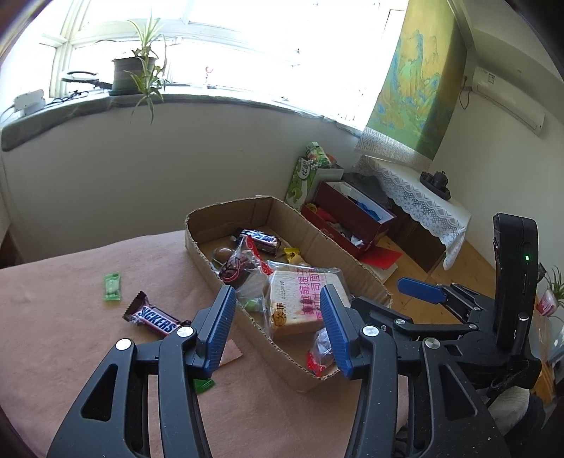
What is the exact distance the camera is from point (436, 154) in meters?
1.649

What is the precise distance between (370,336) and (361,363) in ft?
0.041

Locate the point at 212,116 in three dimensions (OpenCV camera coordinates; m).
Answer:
(-0.202, -0.363, 0.576)

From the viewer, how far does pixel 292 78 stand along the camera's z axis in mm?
1332

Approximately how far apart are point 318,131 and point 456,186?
1.734m

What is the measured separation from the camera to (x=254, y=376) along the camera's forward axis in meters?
0.192

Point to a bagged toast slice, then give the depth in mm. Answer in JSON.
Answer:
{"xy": [303, 303], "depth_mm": 233}

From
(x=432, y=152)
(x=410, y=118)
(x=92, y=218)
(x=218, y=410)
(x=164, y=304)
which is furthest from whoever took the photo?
(x=432, y=152)

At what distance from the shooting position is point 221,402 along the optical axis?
159mm

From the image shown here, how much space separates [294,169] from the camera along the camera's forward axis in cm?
91.8

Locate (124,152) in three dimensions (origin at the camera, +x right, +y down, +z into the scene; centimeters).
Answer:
(-44.3, -23.5, 47.8)

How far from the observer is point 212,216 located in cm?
31.0

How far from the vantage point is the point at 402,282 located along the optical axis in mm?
207

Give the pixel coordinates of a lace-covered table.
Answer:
(416, 201)

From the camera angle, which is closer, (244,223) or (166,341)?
(166,341)

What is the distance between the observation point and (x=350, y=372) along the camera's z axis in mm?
62

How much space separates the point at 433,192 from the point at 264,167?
95.6cm

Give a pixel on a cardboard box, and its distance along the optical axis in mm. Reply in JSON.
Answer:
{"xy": [300, 233], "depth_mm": 349}

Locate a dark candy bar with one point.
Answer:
(259, 240)

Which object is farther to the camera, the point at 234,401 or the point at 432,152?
the point at 432,152

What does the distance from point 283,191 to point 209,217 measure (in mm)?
699
